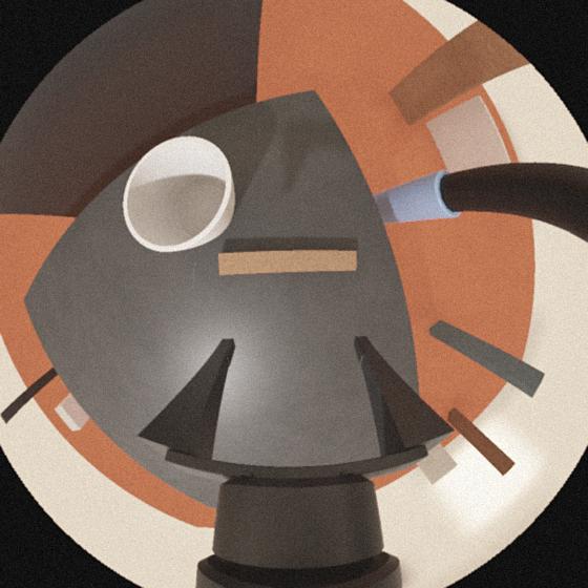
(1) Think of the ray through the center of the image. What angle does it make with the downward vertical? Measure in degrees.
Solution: 16°.
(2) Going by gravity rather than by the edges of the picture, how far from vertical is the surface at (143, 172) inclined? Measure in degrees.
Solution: 3°.
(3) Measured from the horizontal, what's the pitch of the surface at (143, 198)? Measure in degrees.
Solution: 86°.
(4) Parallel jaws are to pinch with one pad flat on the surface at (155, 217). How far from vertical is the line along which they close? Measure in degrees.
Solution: 84°.
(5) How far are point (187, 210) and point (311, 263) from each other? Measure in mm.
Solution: 172 mm.
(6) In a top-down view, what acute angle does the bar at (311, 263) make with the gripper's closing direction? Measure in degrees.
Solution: 0°.
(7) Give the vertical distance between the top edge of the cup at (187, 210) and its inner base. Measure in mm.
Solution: 101 mm.
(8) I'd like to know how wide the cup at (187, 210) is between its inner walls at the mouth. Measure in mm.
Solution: 91 mm.
